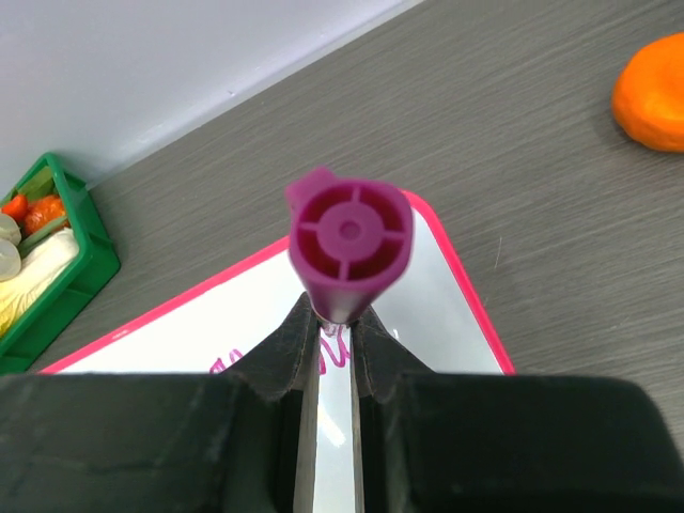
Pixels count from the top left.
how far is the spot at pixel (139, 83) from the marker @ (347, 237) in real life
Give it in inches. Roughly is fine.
24 inches
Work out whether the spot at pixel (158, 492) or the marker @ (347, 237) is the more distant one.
The marker @ (347, 237)
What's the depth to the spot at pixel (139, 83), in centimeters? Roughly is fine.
55 centimeters
